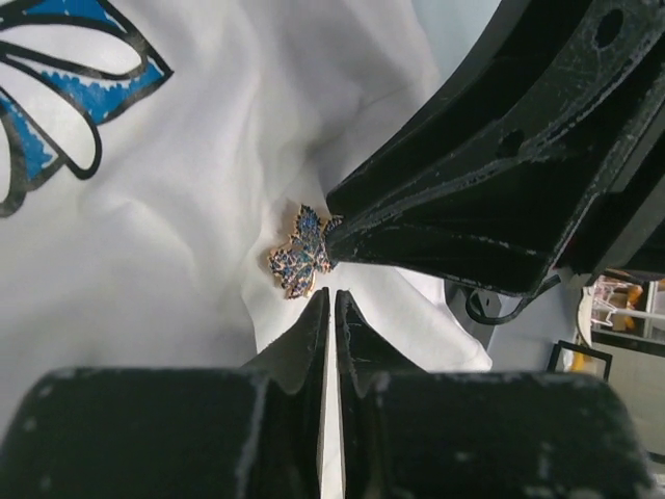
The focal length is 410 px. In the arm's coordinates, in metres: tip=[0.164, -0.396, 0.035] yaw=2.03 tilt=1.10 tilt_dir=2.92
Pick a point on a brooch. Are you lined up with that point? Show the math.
Brooch: at (301, 255)
Going straight down, the gripper lands at: (280, 291)
Gap right in the image: about 0.011 m
Gap up in the image: about 0.015 m
Image right, in the arm's axes = (cos(yaw), sin(yaw)) = (cos(2.03), sin(2.03)) = (-0.443, 0.896)
Image up, in the arm's axes = (-sin(yaw), cos(yaw)) = (-0.896, -0.443)
Move = gap right * image right + gap up * image up = 0.011 * (-0.443, 0.896) + 0.015 * (-0.896, -0.443) = (-0.018, 0.003) m
Target = tip + move = (0.164, -0.396) + (-0.018, 0.003) = (0.146, -0.393) m
Length of the move = sqrt((-0.018)^2 + 0.003^2) = 0.018 m
Lined up (within 0.02 m)? 0.018 < 0.02, so yes
